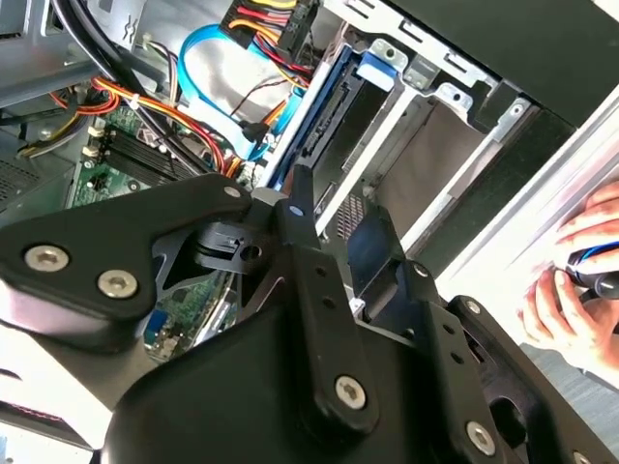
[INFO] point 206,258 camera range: 104mm
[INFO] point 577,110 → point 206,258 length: 155mm
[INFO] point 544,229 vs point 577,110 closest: Point 577,110
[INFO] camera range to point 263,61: 310mm
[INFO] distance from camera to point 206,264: 105mm
